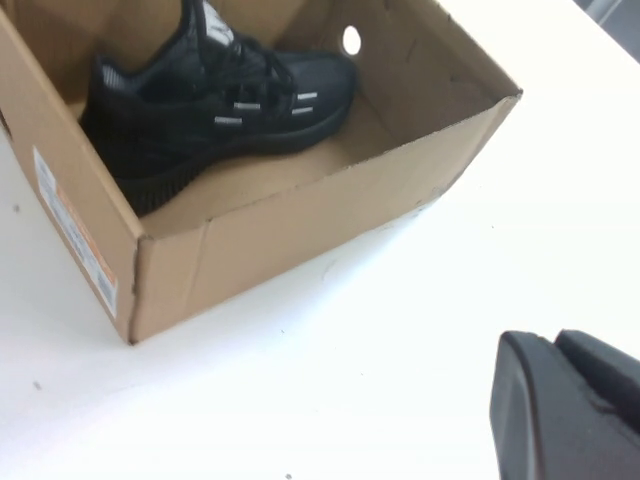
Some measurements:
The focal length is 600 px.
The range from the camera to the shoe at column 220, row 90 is 42.3 centimetres.
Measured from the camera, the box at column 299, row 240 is 41.5 centimetres away.
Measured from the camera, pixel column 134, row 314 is 35.7 centimetres away.
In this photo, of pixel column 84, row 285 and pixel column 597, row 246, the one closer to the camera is pixel column 84, row 285.
